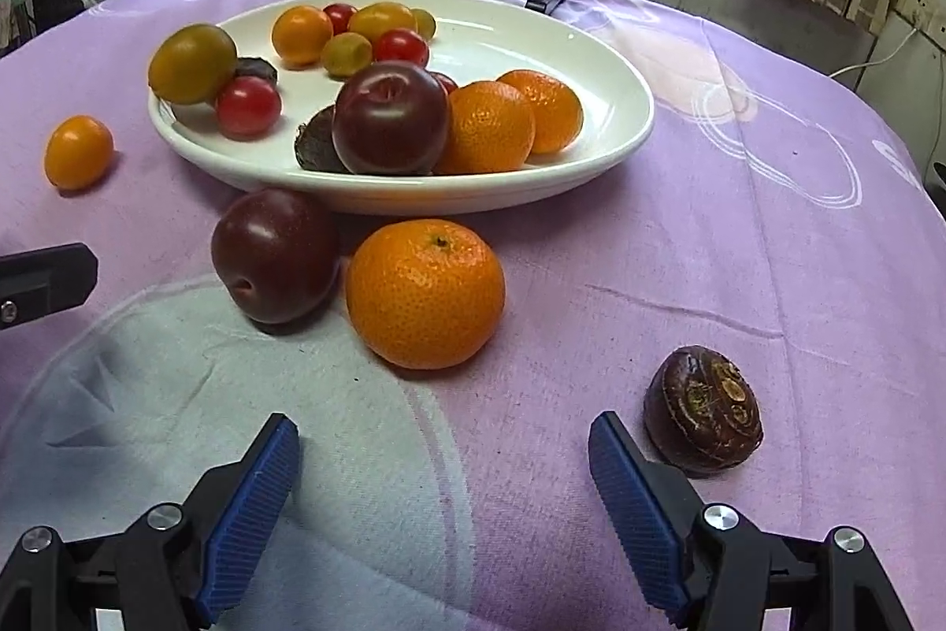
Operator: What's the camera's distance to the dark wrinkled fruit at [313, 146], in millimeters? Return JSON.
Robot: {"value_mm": 169}
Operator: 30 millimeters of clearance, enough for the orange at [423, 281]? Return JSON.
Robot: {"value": false}
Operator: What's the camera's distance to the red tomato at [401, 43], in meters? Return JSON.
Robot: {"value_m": 0.238}
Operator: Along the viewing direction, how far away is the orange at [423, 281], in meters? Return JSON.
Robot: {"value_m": 0.126}
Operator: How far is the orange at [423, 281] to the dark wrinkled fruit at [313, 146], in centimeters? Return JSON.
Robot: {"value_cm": 8.0}
